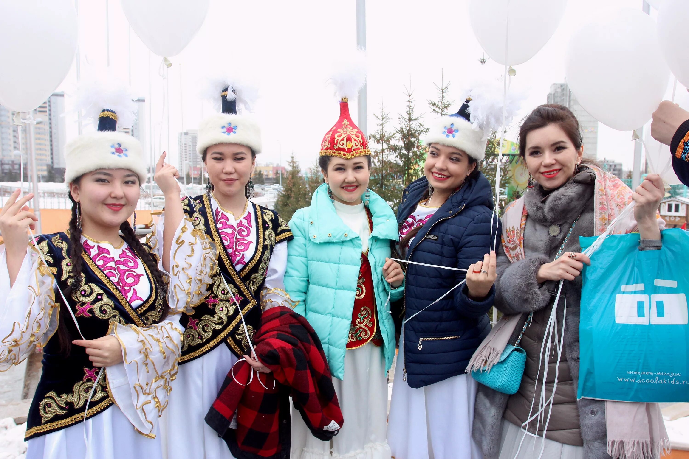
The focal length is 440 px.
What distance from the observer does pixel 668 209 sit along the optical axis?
1062 cm

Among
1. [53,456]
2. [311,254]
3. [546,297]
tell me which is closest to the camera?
[53,456]

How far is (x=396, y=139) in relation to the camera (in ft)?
17.6

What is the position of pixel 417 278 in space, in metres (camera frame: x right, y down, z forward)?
(0.39, 0.26, 2.31)

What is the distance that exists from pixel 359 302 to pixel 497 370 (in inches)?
30.9

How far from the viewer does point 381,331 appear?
239 centimetres

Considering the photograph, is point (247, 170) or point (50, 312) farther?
point (247, 170)

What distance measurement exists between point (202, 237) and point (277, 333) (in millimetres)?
553

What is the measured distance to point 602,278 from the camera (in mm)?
1795

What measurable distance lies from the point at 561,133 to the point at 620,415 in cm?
120

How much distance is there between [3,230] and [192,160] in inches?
41.9

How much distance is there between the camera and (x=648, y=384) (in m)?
1.69

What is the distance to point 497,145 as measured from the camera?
15.2ft

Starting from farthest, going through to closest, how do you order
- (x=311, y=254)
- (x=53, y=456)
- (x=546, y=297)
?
(x=311, y=254) > (x=546, y=297) > (x=53, y=456)

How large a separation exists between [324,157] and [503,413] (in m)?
1.66

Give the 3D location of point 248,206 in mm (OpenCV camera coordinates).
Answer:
(-514, -124, 2330)

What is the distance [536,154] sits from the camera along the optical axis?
2.05 m

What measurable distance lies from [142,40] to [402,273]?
5.97ft

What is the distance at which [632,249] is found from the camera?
1.77m

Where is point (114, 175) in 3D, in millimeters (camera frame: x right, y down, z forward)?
(-961, -226, 1828)

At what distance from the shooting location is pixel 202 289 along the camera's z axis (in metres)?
1.96

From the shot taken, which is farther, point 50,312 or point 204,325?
point 204,325
